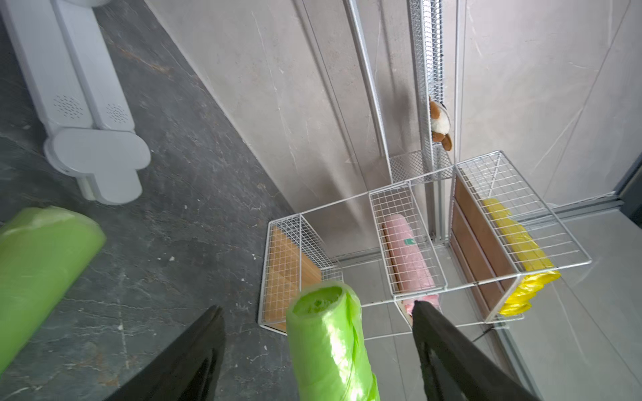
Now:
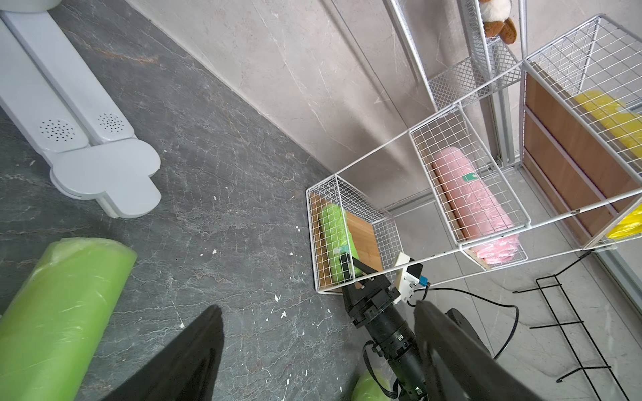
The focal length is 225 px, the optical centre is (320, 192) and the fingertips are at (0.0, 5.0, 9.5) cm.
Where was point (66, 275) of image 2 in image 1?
[41, 241]
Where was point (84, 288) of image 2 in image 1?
[53, 259]
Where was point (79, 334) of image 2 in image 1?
[32, 304]
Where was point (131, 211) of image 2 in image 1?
[111, 198]
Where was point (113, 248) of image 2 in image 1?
[90, 228]
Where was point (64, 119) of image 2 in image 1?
[77, 99]
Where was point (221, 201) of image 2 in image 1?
[190, 211]
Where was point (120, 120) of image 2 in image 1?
[125, 113]
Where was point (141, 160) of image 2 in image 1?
[133, 154]
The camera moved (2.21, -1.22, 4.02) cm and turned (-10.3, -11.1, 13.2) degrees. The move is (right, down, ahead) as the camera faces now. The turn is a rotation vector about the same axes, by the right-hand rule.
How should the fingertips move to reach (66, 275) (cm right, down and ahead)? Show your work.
In image 1: (41, 241)
Lens distortion: small
With the camera's turn undone = (41, 241) rotated by (10.3, 11.1, -13.2) degrees = (148, 240)
Disparity in x = 148 - 66 = 82 px
Pixels from centre = 148 - 320 = -172 px
Depth = (focal length * move right - pixels from centre * move ahead) / disparity = (225 * 2.21 - (-172) * 4.02) / 82 = (497.25 - (-691.44)) / 82 = 1188.69 / 82 = 14.5 cm
Right of the camera ~ -16.4 cm
Down from the camera ~ 5.1 cm
Offset = (right, down, depth) - fingertips = (-16.4, 5.1, 14.5) - (0.0, 5.0, 9.5) = (-16.4, 0.1, 5.0) cm
Is that point where the fingertips would close? no
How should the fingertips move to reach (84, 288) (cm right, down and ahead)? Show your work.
In image 1: (53, 259)
Lens distortion: small
With the camera's turn undone = (53, 259) rotated by (10.3, 11.1, -13.2) degrees = (161, 252)
Disparity in x = 161 - 84 = 77 px
Pixels from centre = 161 - 320 = -159 px
Depth = (focal length * move right - pixels from centre * move ahead) / disparity = (225 * 2.21 - (-159) * 4.02) / 77 = (497.25 - (-639.18)) / 77 = 1136.43 / 77 = 14.8 cm
Right of the camera ~ -15.6 cm
Down from the camera ~ 6.0 cm
Offset = (right, down, depth) - fingertips = (-15.6, 6.0, 14.8) - (0.0, 5.0, 9.5) = (-15.6, 1.0, 5.3) cm
Is that point where the fingertips would close? no
